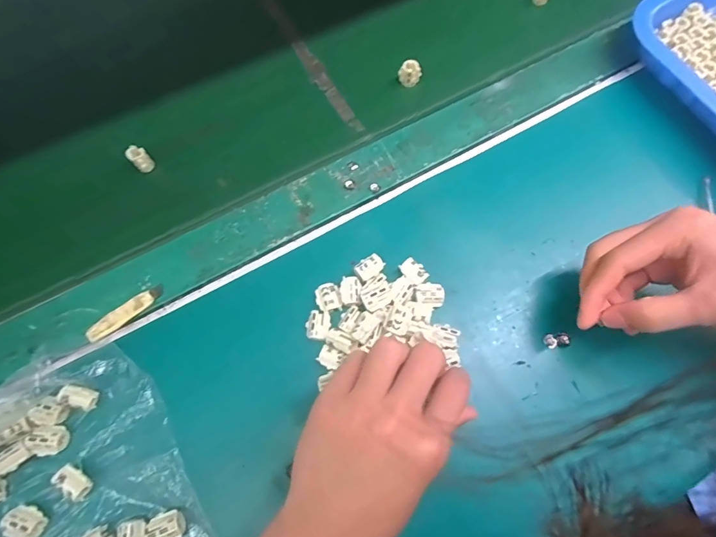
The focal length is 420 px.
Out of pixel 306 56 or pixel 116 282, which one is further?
pixel 306 56

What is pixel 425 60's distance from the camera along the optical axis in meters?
0.479

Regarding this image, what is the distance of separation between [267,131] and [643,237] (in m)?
0.356

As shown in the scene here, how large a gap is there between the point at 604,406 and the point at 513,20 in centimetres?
42.8

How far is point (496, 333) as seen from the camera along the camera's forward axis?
32.8cm

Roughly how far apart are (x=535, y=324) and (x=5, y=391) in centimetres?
36.2

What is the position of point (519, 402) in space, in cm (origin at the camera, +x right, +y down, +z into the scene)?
(12.2, 10.1, 30.9)

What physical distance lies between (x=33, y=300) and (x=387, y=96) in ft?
1.284

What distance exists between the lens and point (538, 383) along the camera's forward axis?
0.314 metres

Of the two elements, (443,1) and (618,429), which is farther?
(443,1)

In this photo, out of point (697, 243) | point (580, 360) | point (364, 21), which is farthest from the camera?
point (364, 21)

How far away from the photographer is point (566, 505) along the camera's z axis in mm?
280

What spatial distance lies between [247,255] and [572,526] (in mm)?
306

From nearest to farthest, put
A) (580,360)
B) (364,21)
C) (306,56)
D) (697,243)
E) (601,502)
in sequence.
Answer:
(697,243) → (601,502) → (580,360) → (306,56) → (364,21)

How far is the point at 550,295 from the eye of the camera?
1.097 ft

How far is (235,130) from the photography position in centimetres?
42.9

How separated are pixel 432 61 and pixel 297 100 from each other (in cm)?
16.4

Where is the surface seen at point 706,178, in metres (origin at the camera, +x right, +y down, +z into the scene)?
(0.314, -0.082, 0.365)

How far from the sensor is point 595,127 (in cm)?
39.7

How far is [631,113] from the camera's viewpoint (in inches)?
15.70

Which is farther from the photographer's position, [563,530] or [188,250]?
[188,250]

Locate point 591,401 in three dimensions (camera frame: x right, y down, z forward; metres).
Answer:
(0.175, 0.099, 0.306)

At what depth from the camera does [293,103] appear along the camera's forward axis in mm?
455
